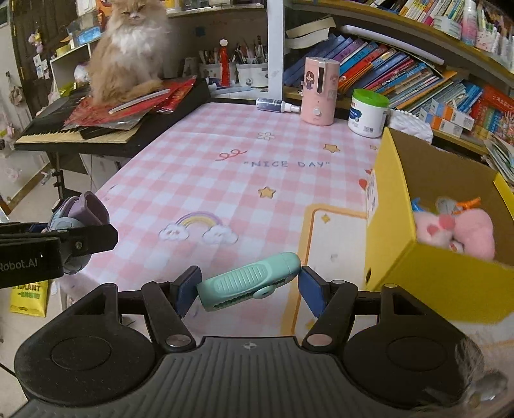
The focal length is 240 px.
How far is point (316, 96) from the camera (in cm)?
49.4
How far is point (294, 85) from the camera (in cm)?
63.9
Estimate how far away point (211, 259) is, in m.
0.28
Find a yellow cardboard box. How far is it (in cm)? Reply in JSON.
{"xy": [427, 283], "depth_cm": 16.7}
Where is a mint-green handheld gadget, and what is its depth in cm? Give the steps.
Position in the image: (250, 280)
Opposite edges: (200, 301), (301, 264)
Span in the image = √((301 - 200)² + (301 - 264)²) = 108 px
Real span ≈ 5.6 cm
Distance from the camera = focal length · real span / span in the image = 240 · 5.6 / 108 = 12.4 cm
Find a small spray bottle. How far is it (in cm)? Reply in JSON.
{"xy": [278, 105], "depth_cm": 58.3}
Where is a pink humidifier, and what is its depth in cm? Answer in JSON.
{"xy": [319, 91], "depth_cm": 47.9}
